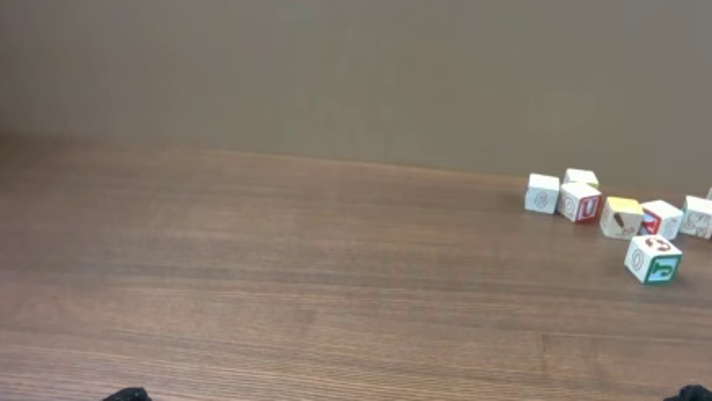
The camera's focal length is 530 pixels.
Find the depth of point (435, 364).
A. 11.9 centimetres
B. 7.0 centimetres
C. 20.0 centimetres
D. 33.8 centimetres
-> D.
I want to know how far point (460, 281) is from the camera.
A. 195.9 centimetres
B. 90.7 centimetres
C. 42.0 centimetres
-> C.
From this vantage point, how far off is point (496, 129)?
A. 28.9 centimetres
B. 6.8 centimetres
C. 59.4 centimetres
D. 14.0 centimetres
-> C.
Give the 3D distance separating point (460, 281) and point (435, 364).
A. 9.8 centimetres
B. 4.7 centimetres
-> A.
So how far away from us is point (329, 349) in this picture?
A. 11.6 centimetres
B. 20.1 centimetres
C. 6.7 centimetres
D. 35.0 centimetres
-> D.
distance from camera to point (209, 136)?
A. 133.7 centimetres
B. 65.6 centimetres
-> B.
